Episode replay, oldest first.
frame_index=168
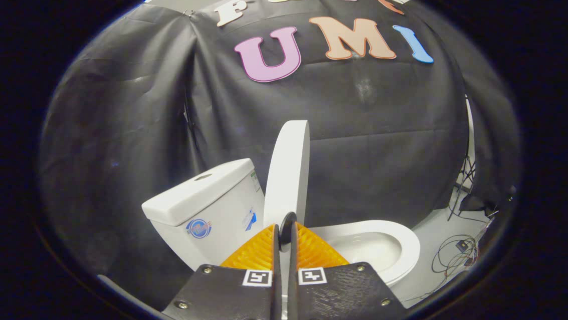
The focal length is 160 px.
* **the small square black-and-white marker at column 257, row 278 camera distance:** 62 mm
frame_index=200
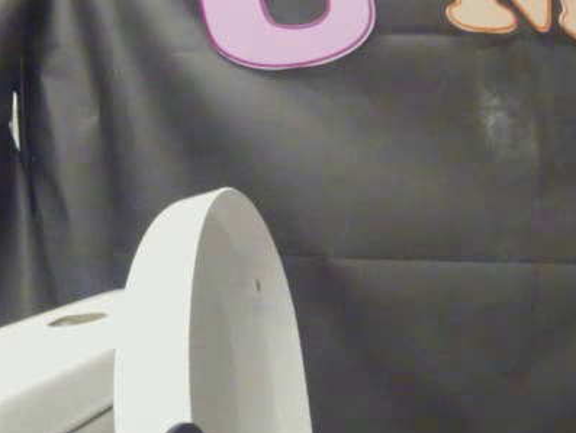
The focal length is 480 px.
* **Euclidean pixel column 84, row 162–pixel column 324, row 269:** 400 mm
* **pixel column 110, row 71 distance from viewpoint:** 741 mm
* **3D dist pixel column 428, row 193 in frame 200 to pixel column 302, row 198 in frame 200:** 190 mm
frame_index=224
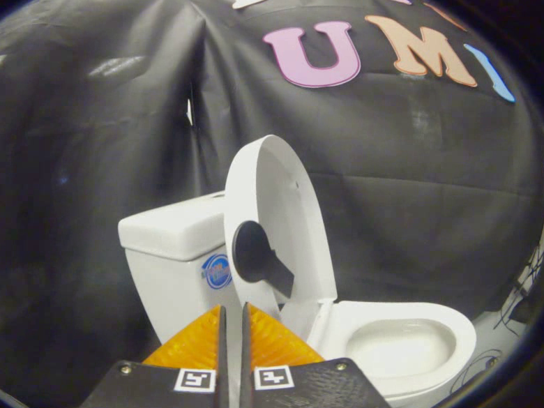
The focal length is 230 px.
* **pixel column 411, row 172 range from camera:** 589 mm
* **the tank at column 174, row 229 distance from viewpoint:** 172 mm
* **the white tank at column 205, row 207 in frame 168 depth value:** 252 mm
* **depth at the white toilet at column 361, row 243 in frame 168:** 419 mm
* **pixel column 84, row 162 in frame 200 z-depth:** 654 mm
